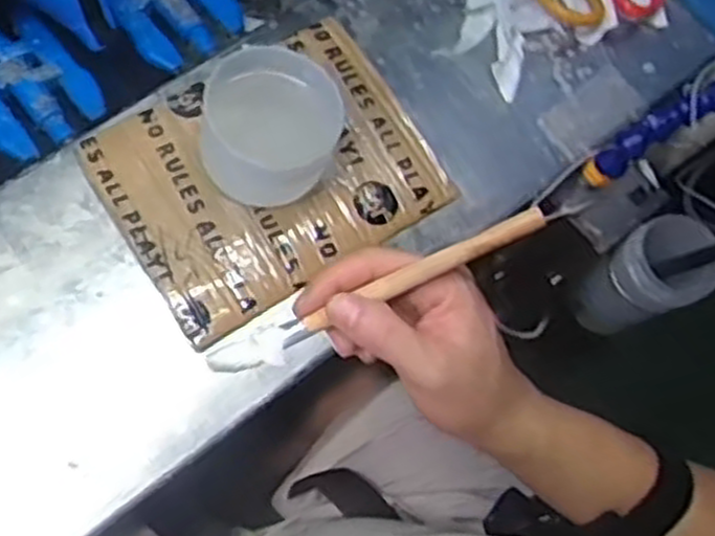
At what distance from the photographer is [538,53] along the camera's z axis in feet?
2.368

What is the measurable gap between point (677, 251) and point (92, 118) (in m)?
0.497

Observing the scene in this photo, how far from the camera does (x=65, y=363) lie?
542 mm

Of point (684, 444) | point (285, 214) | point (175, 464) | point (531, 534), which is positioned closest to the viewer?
point (531, 534)

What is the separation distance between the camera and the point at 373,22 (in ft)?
2.271

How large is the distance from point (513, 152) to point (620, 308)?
0.185 meters

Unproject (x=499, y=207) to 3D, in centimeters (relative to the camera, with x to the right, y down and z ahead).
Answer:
(10.6, -4.6, 66.4)

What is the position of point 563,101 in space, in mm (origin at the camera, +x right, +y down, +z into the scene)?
(164, -137, 713)

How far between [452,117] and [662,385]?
0.761 m

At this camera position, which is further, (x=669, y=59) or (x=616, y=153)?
(x=669, y=59)

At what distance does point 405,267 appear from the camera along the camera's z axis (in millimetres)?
424

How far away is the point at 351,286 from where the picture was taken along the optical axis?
16.68 inches

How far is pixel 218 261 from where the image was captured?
0.580 metres

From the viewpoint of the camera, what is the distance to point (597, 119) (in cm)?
71.2

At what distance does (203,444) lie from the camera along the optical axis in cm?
54.4

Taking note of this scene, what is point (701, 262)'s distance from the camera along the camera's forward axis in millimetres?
746

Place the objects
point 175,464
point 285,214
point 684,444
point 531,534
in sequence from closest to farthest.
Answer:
point 531,534
point 175,464
point 285,214
point 684,444

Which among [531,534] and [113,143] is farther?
[113,143]

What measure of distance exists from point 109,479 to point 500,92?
428 millimetres

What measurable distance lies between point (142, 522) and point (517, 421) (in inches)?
15.22

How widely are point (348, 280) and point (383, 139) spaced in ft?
0.807

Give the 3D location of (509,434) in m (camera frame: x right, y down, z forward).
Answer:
(0.076, 0.086, 0.445)

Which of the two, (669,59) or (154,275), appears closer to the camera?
(154,275)
